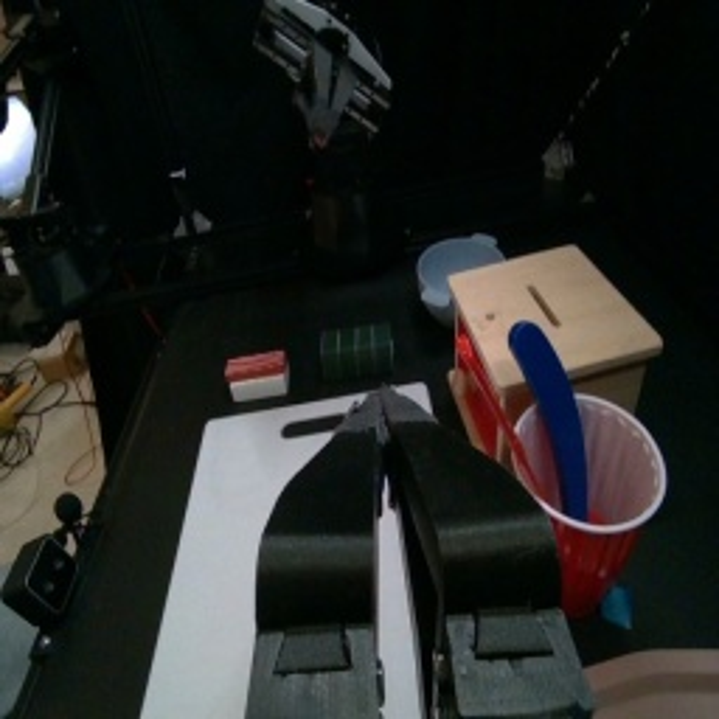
Operator: Say how far point <565, 122> is from the blue utensil at <549, 394>.
(a) 7.4 inches (b) 17.4 inches (c) 26.6 inches (d) 11.3 inches
Robot: c
Operator: the depth at the blue utensil at <549, 394>?
(a) 28.4 inches (b) 5.9 inches (c) 2.7 inches (d) 12.9 inches
Robot: d
Operator: Is point <473, 467> farther from the camera than point <105, 189>, or is it the other way around?
(a) point <105, 189> (b) point <473, 467>
Robot: a
Operator: distance from point <105, 189> to point <54, 459>?
(a) 66.4 inches (b) 28.3 inches (c) 43.3 inches
Robot: c
Operator: between point <161, 543> and point <186, 641> which is further from camera
(a) point <161, 543> (b) point <186, 641>
Robot: a
Operator: Could you tell me how far apart point <186, 641> and point <161, 543> really are?
(a) 9.8 inches (b) 3.7 inches (c) 6.1 inches (d) 2.3 inches
Robot: b
